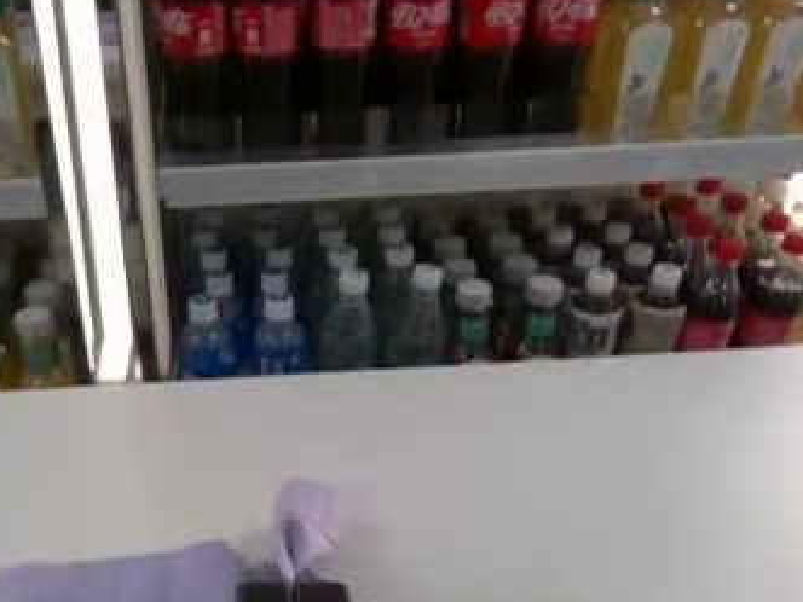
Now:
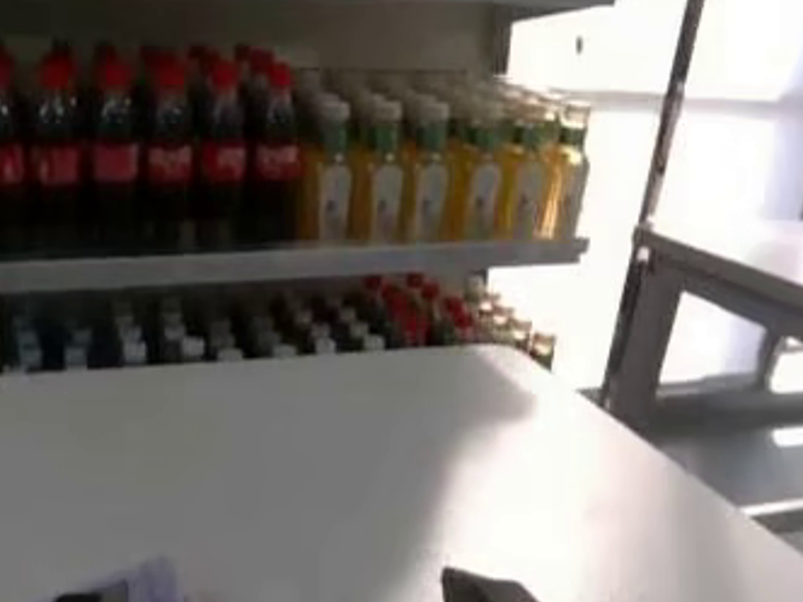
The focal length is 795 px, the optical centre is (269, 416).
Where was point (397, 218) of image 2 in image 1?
[729, 98]
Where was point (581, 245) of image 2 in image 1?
out of view
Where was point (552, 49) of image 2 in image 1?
out of view
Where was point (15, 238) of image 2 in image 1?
[209, 130]
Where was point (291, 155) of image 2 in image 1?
[590, 8]
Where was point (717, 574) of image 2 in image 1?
out of view
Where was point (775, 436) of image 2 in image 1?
out of view
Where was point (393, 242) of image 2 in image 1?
[717, 134]
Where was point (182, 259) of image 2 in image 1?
[423, 161]
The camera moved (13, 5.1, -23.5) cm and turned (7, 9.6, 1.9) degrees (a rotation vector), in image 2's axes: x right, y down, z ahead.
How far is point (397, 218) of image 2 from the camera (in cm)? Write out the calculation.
Match in image 1: (729, 98)
Lens distortion: small
With the camera's turn undone = (729, 98) rotated by (-7, -9.6, -1.9) degrees = (544, 214)
Disparity in x = 544 - 397 = 147 px
Pixels from centre = 544 - 269 = 275 px
Depth = (focal length * move right - pixels from centre * move ahead) / disparity = (795 * 13 - 275 * (-23.5)) / 147 = (10335 - (-6462.5)) / 147 = 16797.5 / 147 = 114.3 cm
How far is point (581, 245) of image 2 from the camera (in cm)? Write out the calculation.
Match in image 1: out of view, so can't triangulate
Depth ~ 120.1 cm
